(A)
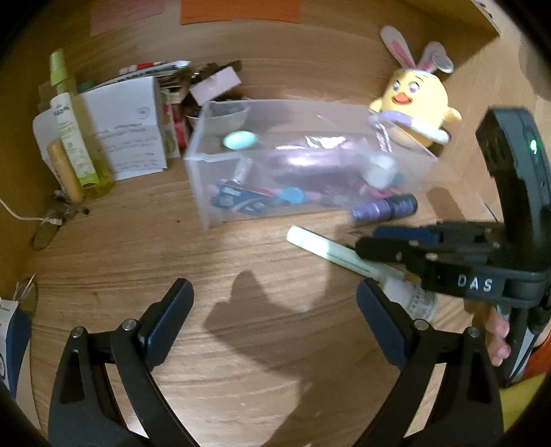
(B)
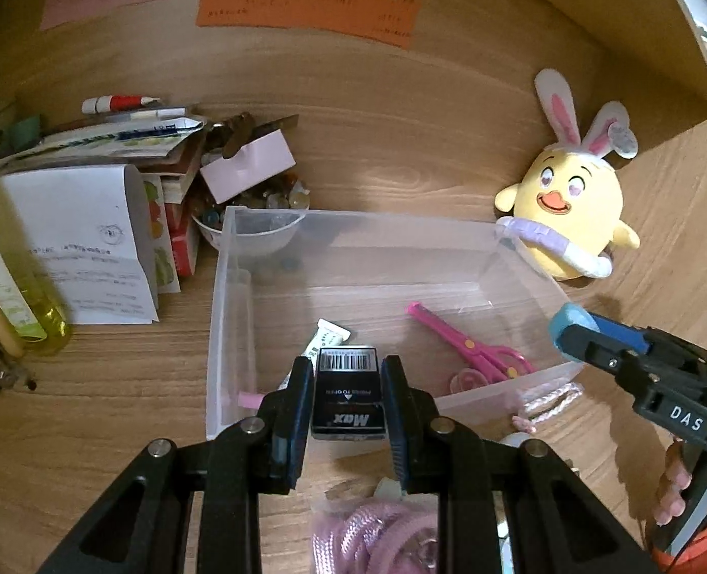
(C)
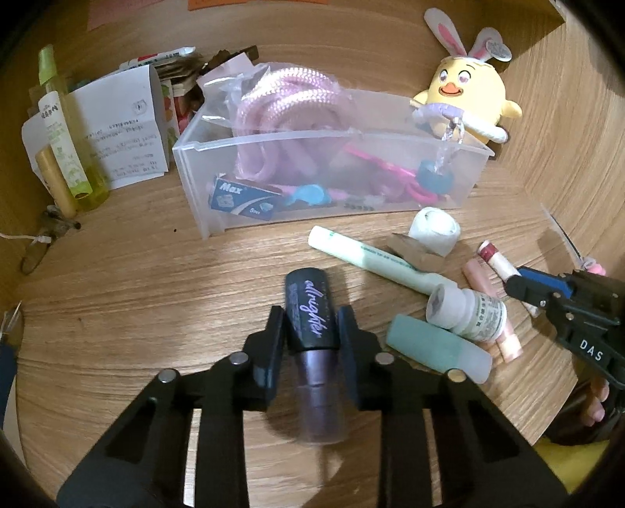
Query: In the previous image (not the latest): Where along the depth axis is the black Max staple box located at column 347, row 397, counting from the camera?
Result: around 10.8cm
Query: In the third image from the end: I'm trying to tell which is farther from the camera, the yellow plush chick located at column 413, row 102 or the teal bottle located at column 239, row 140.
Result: the yellow plush chick
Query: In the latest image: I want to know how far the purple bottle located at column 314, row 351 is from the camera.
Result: around 10.2cm
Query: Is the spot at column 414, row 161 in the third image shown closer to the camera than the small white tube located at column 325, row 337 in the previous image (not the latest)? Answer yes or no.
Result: yes
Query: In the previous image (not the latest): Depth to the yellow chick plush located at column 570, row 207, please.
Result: around 29.4cm
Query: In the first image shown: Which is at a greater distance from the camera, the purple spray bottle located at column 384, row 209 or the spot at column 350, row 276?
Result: the purple spray bottle located at column 384, row 209
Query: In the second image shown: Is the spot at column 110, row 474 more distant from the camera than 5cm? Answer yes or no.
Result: yes
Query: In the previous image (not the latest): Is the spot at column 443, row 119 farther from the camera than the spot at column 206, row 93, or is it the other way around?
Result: the spot at column 443, row 119
